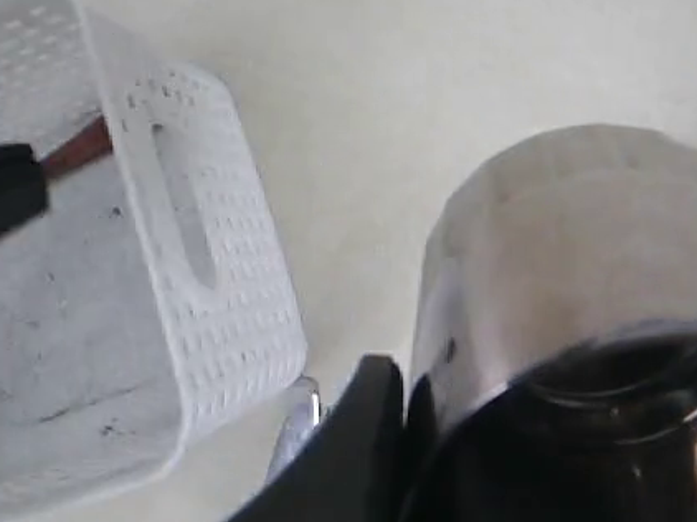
depth to the held cup near (648, 393) (centimetres): 14
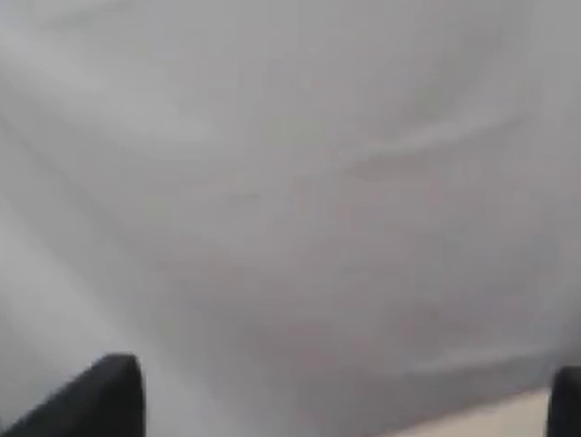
depth to the pale curtain near (380, 70) (centimetres): 63
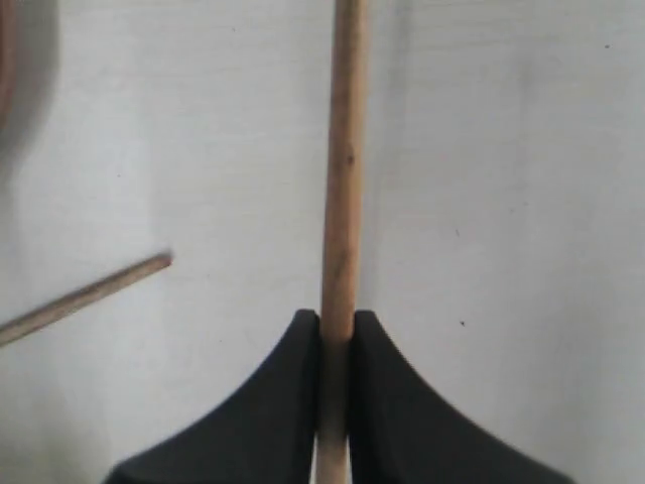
depth to point (492, 201) (centimetres): 18
